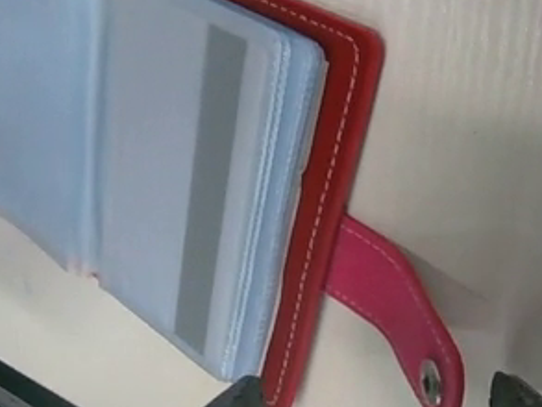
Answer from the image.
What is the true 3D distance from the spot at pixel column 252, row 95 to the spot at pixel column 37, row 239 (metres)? approx 0.117 metres
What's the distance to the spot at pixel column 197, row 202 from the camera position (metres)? Somewhere near 0.187 metres.
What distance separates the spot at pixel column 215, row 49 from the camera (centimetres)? It's 17.2 centimetres away.
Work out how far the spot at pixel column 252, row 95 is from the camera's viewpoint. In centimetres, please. About 16.6 centimetres from the camera.
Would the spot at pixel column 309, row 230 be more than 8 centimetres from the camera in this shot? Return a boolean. True
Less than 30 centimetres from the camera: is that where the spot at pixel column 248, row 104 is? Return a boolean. True
